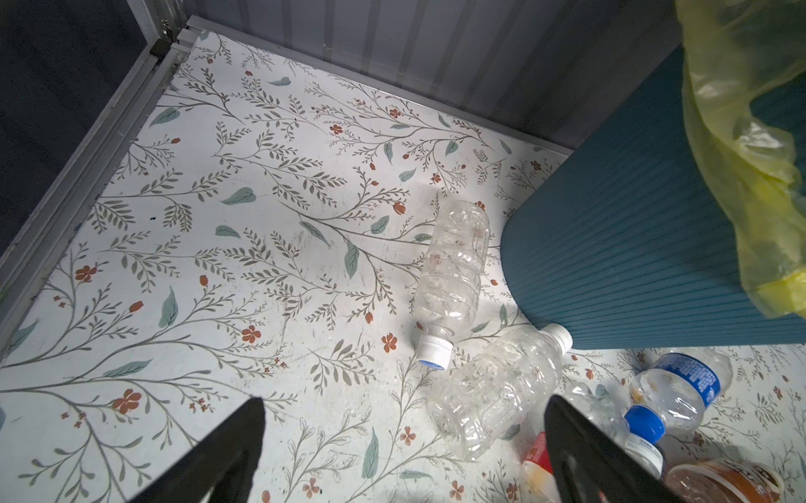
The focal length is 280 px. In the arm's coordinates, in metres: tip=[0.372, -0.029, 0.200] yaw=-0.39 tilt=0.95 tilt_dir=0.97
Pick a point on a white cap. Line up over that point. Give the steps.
White cap: pixel (435, 350)
Where the gripper would land: (344, 406)
Offset right in the image ≈ 0.072 m
Offset up in the image ≈ 0.040 m
Image right, in the arm's axes = (cos(yaw), sin(yaw)) = (cos(-0.39), sin(-0.39)) = (0.925, -0.380)
Image up, in the arm's axes = (-sin(yaw), cos(yaw)) = (0.380, 0.925)
Move = offset right * image right + offset up * image up = 0.072 * (0.925, -0.380) + 0.040 * (0.380, 0.925) = (0.082, 0.010) m
Goal = tip + move = (0.372, -0.029) + (0.082, 0.010) = (0.454, -0.019) m
Length of the move = sqrt(0.082^2 + 0.010^2) = 0.083 m
Already lined up (within 0.02 m)? 0.083 >= 0.02, so no
